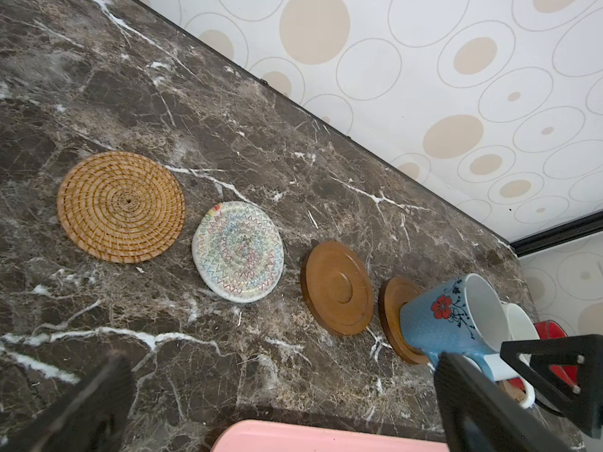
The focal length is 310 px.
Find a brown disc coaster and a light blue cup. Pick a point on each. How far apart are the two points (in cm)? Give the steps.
Brown disc coaster: pixel (119, 198), depth ≈ 28.6 cm
Light blue cup: pixel (454, 320), depth ≈ 34.2 cm
Difference in the image plane ≈ 36.5 cm
Depth difference = 34.2 - 28.6 = 5.6 cm
Total distance = sqrt(difference in the image plane^2 + depth difference^2) = sqrt(36.5^2 + 5.6^2) = 36.9 cm
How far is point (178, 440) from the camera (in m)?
0.236
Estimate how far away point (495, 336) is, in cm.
36.1
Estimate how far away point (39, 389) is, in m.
0.206
